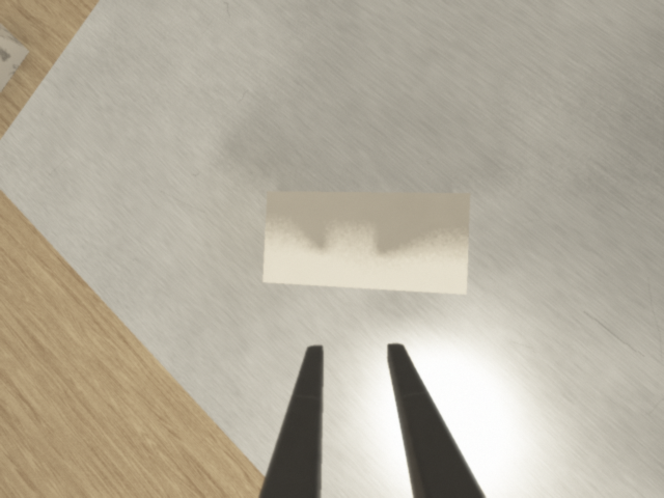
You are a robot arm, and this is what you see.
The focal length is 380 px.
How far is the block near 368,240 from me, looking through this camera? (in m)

0.175 m

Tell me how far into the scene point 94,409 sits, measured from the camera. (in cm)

108.1 cm

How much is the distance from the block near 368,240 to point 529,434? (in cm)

14.4 cm

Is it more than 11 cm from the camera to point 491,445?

yes

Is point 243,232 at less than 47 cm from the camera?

yes

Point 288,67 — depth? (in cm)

24.0 cm

